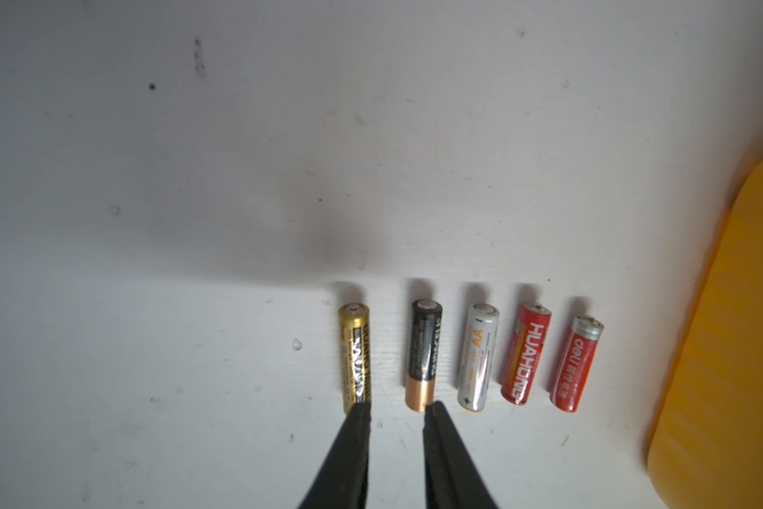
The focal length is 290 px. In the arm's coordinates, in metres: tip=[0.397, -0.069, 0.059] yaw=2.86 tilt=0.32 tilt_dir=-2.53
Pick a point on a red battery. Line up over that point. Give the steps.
Red battery: pixel (533, 315)
Going straight down, the gripper lands at: (381, 344)
Gap right in the picture ≈ 0.070 m
Gap up in the picture ≈ 0.013 m
Picture right, in the arm's axes = (cos(yaw), sin(yaw)) = (cos(2.86), sin(2.86)) = (-0.961, 0.278)
Picture up, in the arm's axes = (-sin(yaw), cos(yaw)) = (-0.278, -0.961)
Move = gap right · picture right + gap up · picture up = 0.070 · (-0.961, 0.278) + 0.013 · (-0.278, -0.961) = (-0.071, 0.007) m
Target = tip + move = (0.397, -0.069) + (-0.071, 0.007) = (0.326, -0.062) m
Length of the move = √((-0.071)² + 0.007²) = 0.071 m
Lined up before moving (within 0.02 m)? 0.071 ≥ 0.02, so no
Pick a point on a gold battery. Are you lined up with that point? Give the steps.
Gold battery: pixel (354, 313)
Going straight down, the gripper lands at: (381, 344)
Gap right in the picture ≈ -0.013 m
Gap up in the picture ≈ 0.020 m
Picture right, in the arm's axes = (cos(yaw), sin(yaw)) = (cos(2.86), sin(2.86)) = (-0.961, 0.278)
Picture up, in the arm's axes = (-sin(yaw), cos(yaw)) = (-0.278, -0.961)
Move = gap right · picture right + gap up · picture up = -0.013 · (-0.961, 0.278) + 0.020 · (-0.278, -0.961) = (0.007, -0.023) m
Target = tip + move = (0.397, -0.069) + (0.007, -0.023) = (0.404, -0.092) m
Length of the move = √(0.007² + (-0.023)²) = 0.024 m
Lined up (within 0.02 m)? 0.024 ≥ 0.02, so no
